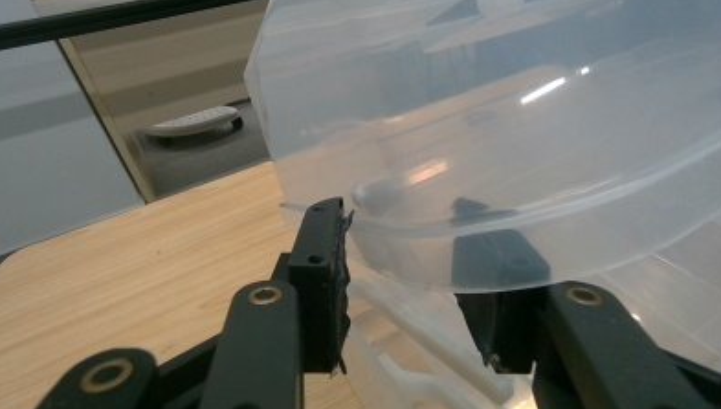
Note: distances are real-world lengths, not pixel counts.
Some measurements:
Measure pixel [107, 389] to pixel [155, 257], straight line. Somewhere around 0.355m.
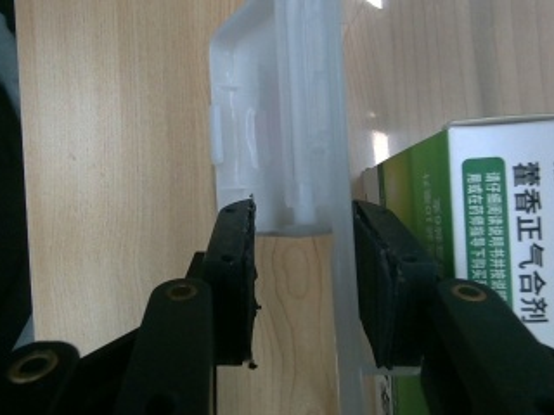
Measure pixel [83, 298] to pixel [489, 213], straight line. Somewhere around 0.175m.
